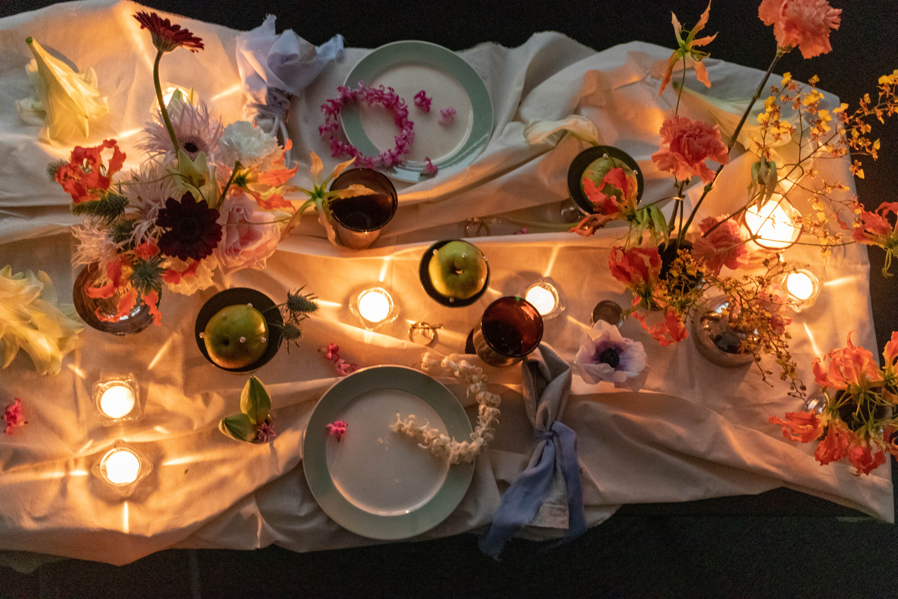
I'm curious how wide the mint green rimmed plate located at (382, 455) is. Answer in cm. Maybe 21.6 centimetres.
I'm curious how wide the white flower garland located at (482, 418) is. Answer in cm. Maybe 12.3 centimetres.
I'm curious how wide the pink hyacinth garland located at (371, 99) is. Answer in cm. Maybe 11.8 centimetres.
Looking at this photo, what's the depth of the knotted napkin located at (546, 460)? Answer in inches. Roughly 32.7 inches from the viewpoint.
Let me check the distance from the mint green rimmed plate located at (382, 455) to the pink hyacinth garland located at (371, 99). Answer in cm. I'd say 49.5 centimetres.
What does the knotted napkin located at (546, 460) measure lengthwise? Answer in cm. Probably 27.0 centimetres.
